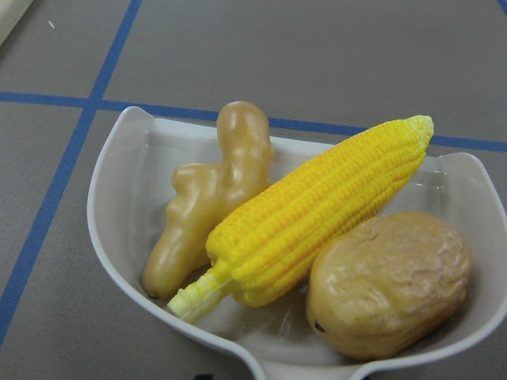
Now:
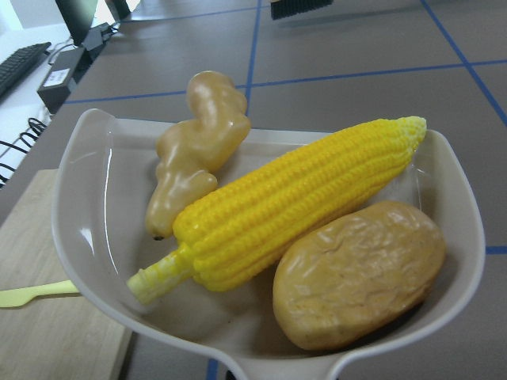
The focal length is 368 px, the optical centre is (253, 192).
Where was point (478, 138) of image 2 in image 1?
[467, 12]
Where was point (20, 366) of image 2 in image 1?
out of view
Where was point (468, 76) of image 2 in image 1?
out of view
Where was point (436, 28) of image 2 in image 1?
out of view
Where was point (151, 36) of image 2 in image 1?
out of view
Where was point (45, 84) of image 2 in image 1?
out of view
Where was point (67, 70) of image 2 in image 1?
out of view
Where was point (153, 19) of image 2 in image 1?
out of view
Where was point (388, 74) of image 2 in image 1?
out of view
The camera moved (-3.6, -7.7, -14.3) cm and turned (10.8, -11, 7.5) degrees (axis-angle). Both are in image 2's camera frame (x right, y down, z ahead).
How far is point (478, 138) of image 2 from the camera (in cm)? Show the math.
Match in image 1: (467, 12)
Lens distortion: small
With the camera's turn undone = (467, 12) rotated by (-10.8, 11, -7.5) degrees = (527, 43)
Parallax in y = 43 - 138 = -95 px
Pixels from centre = 43 - 192 = -149 px
Depth = (focal length * move down - pixels from centre * move ahead) / parallax = (368 * (-7.7) - (-149) * (-14.3)) / (-95) = (-2833.6 - 2130.7) / (-95) = -4964.3 / (-95) = 52.3 cm
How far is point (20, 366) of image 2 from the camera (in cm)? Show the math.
Match in image 1: out of view, so can't triangulate
Depth ≈ 37.4 cm
